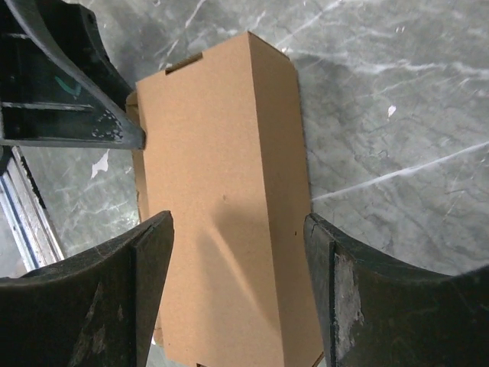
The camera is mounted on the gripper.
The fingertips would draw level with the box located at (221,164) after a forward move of 26 millimeters.
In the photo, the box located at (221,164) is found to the left of the gripper.
